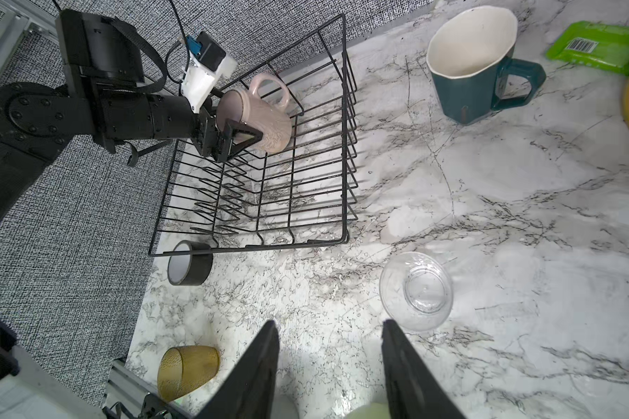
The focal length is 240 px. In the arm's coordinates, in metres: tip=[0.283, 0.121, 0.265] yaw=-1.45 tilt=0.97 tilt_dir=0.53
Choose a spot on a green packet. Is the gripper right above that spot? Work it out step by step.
Green packet: at (603, 46)
Going straight down, the gripper lands at: (429, 318)
Error right in the image ~ 0.234 m
Error up in the image ~ 0.273 m
Image right, in the arm's axes = (cos(yaw), sin(yaw)) = (cos(-1.45), sin(-1.45)) = (0.121, -0.993)
Image up, in the arm's axes = (-sin(yaw), cos(yaw)) = (0.993, 0.121)
Move = error right * image right + error up * image up = 0.234 * (0.121, -0.993) + 0.273 * (0.993, 0.121) = (0.299, -0.199) m
Goal = tip + move = (0.283, 0.121) + (0.299, -0.199) = (0.582, -0.078) m
Length of the move = sqrt(0.299**2 + (-0.199)**2) = 0.359 m
Lined up (within 0.02 m)? 0.359 >= 0.02, so no
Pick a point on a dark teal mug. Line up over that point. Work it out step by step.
Dark teal mug: at (458, 59)
Going straight down, the gripper lands at: (429, 318)
Error right in the image ~ 0.087 m
Error up in the image ~ 0.277 m
Image right, in the arm's axes = (cos(yaw), sin(yaw)) = (cos(-1.45), sin(-1.45)) = (0.121, -0.993)
Image up, in the arm's axes = (-sin(yaw), cos(yaw)) = (0.993, 0.121)
Move = error right * image right + error up * image up = 0.087 * (0.121, -0.993) + 0.277 * (0.993, 0.121) = (0.286, -0.053) m
Goal = tip + move = (0.283, 0.121) + (0.286, -0.053) = (0.569, 0.068) m
Length of the move = sqrt(0.286**2 + (-0.053)**2) = 0.291 m
Lined up before moving (within 0.02 m)? 0.291 >= 0.02, so no
